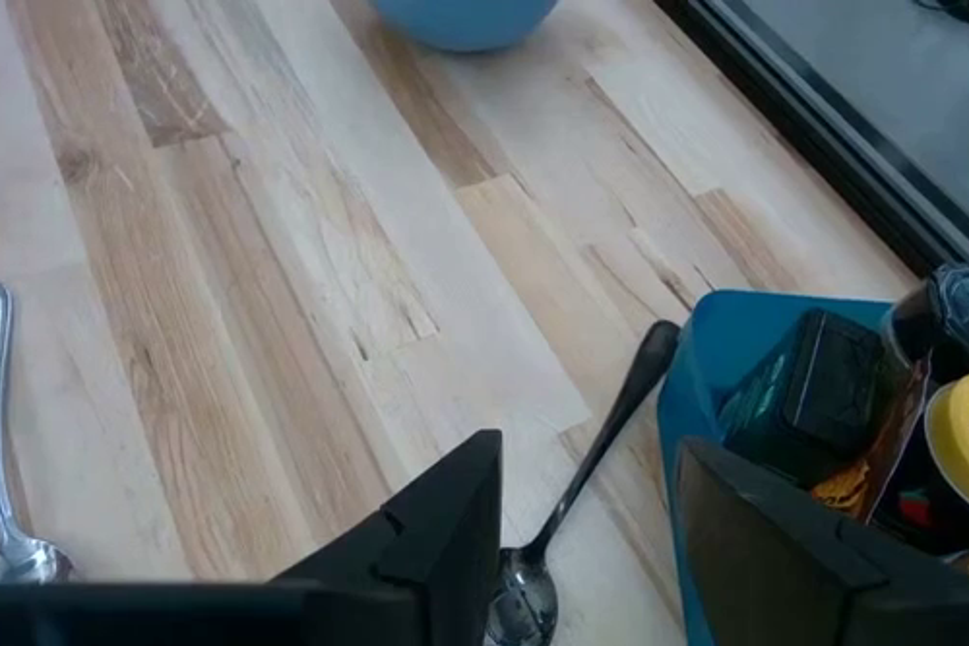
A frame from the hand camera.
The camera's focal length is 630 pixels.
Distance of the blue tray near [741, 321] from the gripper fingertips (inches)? about 7.0 inches
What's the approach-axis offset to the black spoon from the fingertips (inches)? about 3.3 inches
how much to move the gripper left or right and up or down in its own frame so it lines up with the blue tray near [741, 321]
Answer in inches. right by 3.0 inches and down by 1.0 inches
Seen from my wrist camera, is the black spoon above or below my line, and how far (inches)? down by 4.5 inches
